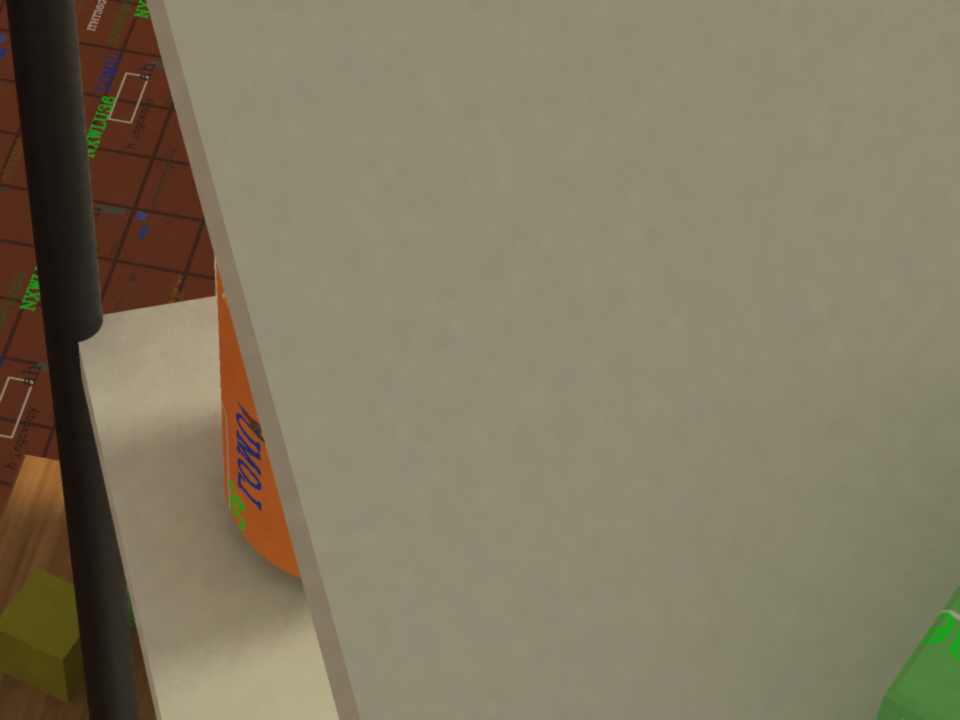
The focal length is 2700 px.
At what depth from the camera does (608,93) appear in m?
0.361

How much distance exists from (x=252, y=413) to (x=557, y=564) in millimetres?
305

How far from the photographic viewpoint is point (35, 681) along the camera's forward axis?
0.982 metres

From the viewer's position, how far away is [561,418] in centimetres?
32.7

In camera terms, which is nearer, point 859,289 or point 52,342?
point 859,289

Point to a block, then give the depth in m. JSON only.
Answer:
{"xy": [43, 637], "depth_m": 0.965}

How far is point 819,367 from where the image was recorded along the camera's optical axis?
0.334m

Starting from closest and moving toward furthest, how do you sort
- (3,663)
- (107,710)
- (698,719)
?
(698,719) → (107,710) → (3,663)

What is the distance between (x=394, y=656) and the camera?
0.304 meters

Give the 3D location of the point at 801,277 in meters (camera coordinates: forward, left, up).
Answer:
(0.343, -0.041, 0.010)

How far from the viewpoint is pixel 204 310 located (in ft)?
2.323

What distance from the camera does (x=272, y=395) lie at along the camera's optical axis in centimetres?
32.6

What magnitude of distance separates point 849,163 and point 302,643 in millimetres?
318

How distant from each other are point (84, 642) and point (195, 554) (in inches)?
6.55

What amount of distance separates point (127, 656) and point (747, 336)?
51.5 cm

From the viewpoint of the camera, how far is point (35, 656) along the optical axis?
0.968 metres

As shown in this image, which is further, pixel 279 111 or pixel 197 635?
pixel 197 635

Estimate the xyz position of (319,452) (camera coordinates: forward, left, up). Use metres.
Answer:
(0.321, 0.019, -0.011)
